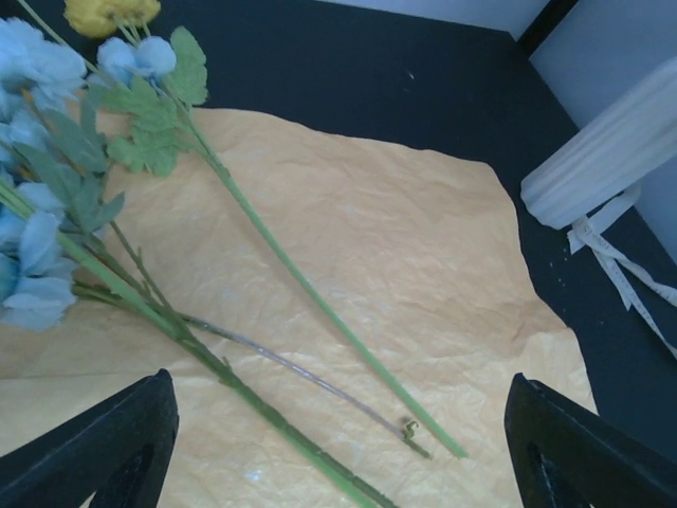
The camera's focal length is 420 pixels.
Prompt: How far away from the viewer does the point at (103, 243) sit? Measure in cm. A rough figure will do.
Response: 29cm

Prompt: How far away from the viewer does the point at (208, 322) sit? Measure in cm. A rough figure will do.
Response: 31cm

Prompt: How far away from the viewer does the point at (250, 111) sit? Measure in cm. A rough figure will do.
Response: 42cm

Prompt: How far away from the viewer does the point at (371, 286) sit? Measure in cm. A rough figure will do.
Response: 38cm

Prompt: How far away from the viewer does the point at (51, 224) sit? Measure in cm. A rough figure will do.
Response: 25cm

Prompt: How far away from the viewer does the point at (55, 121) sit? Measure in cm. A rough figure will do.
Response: 28cm

